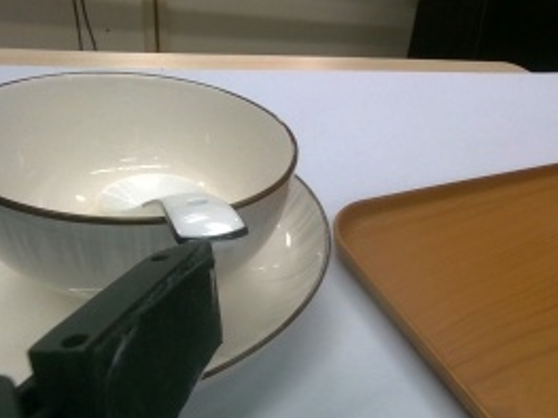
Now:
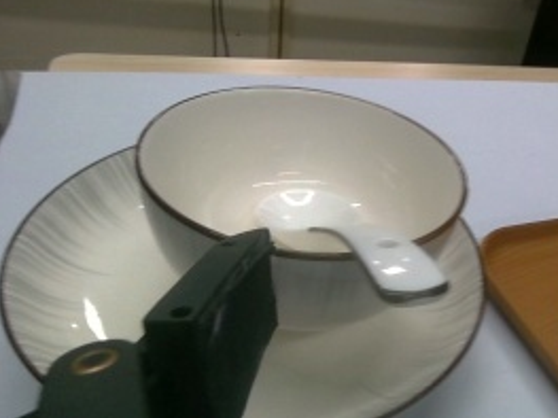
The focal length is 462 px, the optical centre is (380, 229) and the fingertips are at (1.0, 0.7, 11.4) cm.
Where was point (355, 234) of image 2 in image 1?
[173, 199]
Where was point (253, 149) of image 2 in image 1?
[90, 136]
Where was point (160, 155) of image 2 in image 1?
out of view
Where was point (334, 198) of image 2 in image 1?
[181, 180]
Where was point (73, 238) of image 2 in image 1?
out of view
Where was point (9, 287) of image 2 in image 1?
out of view
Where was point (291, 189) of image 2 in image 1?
[137, 175]
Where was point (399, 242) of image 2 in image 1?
[210, 200]
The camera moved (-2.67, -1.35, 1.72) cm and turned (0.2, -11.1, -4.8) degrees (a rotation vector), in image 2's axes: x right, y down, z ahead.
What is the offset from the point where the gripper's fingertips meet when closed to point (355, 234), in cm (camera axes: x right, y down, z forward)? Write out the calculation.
Match in image 1: (173, 199)
Lens distortion: small
Without the rotation = (173, 199) rotated by (-0.2, 11.1, 4.8) degrees = (276, 190)
Shift in x = 276 - 355 = -79 px
Pixels from centre = 276 - 380 = -104 px
Depth = (focal length × move right - pixels from centre × move ahead) / shift = (462 × (-2.67) - (-104) × 1.72) / (-79) = (-1233.54 - (-178.88)) / (-79) = -1054.66 / (-79) = 13.4 cm
Right of the camera = (x - centre x) × depth / focal length = (355 - 380) × 13.4 / 462 = -0.7 cm
Down from the camera = (y - centre y) × depth / focal length = (234 - 229) × 13.4 / 462 = 0.1 cm
Offset = (right, down, depth) - fingertips = (-0.7, 0.1, 13.4) - (1.0, 0.7, 11.4) = (-1.7, -0.6, 2.0) cm
Would the fingertips close on that exact spot? no
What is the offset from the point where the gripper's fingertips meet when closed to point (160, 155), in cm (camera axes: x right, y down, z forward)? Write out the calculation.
Match in image 1: out of view, so can't triangulate
Depth by eye ≈ 16.4 cm
Right of the camera = (x - centre x) × depth / focal length = (160 - 380) × 16.4 / 462 = -7.8 cm
Down from the camera = (y - centre y) × depth / focal length = (155 - 229) × 16.4 / 462 = -2.6 cm
Offset = (right, down, depth) - fingertips = (-7.8, -2.6, 16.4) - (1.0, 0.7, 11.4) = (-8.8, -3.3, 5.0) cm
Would the fingertips close on that exact spot? no
